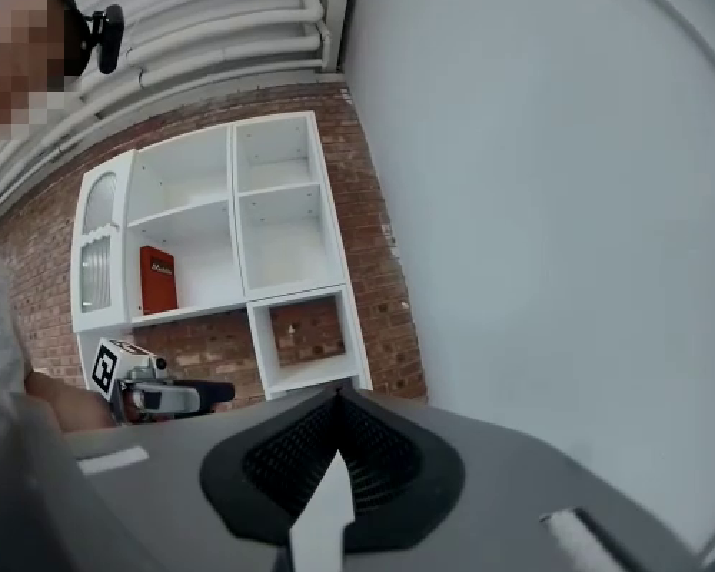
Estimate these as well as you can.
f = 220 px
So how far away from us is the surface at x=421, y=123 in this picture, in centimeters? 58.7 cm
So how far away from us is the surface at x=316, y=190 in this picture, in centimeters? 65.6 cm
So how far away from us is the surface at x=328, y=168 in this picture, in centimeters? 96.3 cm
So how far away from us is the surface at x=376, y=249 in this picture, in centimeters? 96.7 cm
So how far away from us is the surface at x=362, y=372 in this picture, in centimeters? 58.7 cm
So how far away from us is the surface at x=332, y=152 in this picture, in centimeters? 97.6 cm
